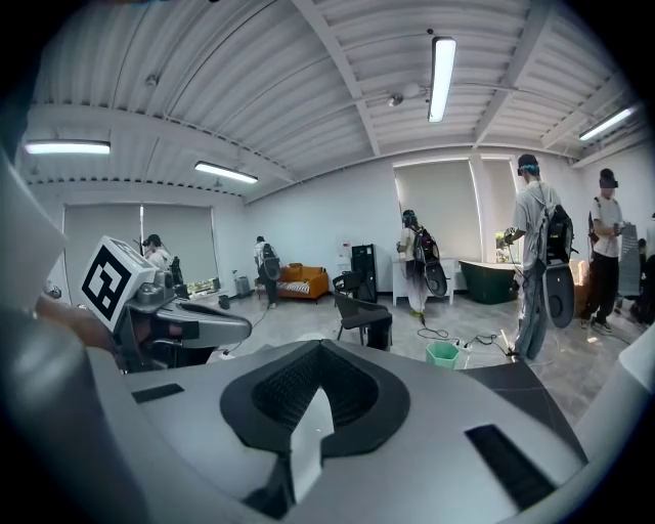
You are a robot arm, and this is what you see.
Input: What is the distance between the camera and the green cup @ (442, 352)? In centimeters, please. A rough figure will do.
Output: 28 centimeters
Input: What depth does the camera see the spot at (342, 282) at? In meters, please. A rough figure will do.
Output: 2.50 meters
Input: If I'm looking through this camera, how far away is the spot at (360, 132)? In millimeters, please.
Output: 2018 millimeters
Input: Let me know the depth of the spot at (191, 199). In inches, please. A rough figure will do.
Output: 108 inches
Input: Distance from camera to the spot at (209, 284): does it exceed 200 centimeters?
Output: yep
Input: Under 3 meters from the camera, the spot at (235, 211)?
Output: nope
